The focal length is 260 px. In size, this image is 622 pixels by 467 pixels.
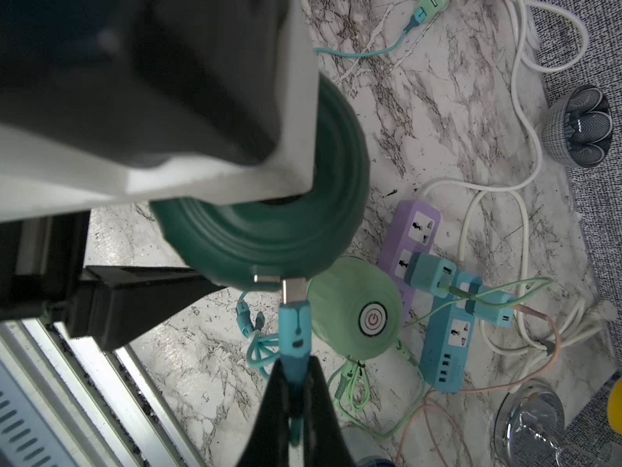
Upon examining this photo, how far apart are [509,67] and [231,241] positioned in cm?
56.2

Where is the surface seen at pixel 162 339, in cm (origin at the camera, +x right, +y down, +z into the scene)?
(-16.2, 10.7, 27.7)

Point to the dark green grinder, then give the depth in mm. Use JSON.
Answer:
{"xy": [275, 243], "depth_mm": 83}

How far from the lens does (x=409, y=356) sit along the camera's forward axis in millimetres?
381

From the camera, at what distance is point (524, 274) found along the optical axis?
1.518ft

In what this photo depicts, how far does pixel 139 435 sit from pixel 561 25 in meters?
0.79

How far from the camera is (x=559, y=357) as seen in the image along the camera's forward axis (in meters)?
0.52

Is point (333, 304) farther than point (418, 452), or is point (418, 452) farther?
point (418, 452)

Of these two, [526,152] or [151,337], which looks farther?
[526,152]

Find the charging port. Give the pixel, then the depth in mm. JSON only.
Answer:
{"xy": [266, 279], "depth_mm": 86}

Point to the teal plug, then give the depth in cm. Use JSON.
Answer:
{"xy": [295, 323], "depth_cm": 8.4}

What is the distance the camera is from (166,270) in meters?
0.12

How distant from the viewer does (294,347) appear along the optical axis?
8.4 cm

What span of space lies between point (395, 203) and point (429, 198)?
0.06 metres

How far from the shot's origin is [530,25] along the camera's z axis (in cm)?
45.0

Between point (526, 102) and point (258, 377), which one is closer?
point (258, 377)

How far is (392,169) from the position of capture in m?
0.37

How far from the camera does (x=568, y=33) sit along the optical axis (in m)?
0.43

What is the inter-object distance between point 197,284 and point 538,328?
24.05 inches

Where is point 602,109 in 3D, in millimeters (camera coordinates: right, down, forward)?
(460, -183, 436)
